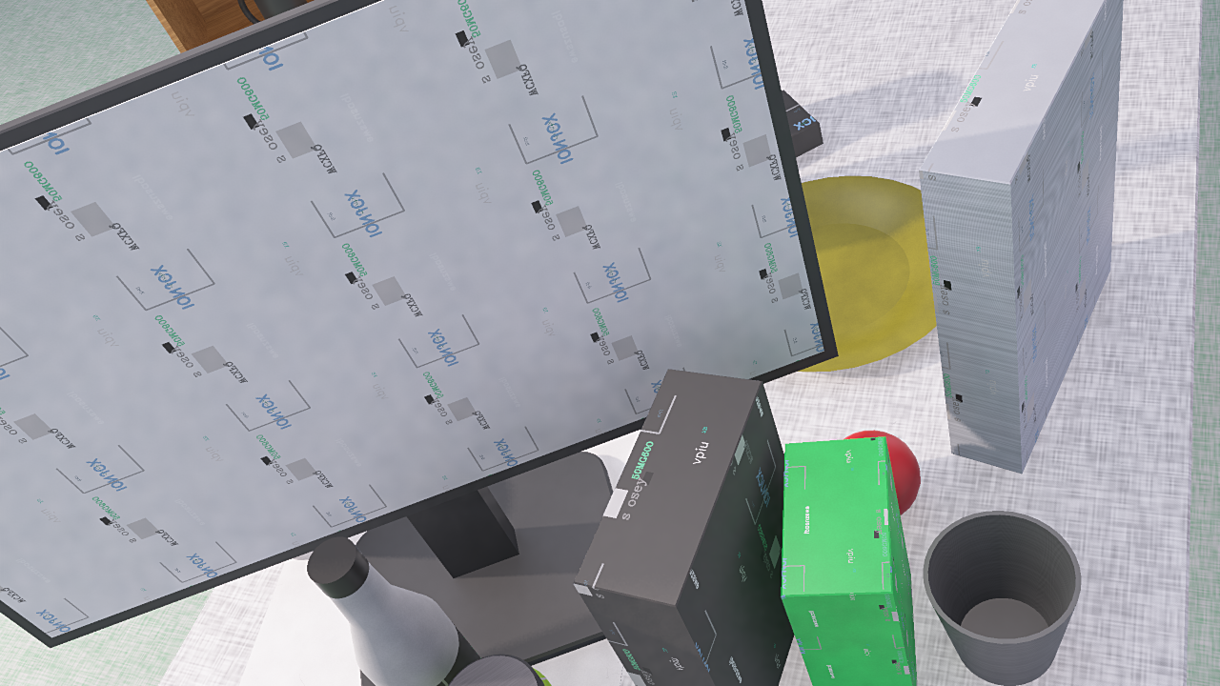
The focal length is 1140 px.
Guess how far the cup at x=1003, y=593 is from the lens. approximately 74.9 cm
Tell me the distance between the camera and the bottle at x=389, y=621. approximately 66.7 cm
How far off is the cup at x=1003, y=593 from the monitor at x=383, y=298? approximately 44.3 cm
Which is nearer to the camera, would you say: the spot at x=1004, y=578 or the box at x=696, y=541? the box at x=696, y=541
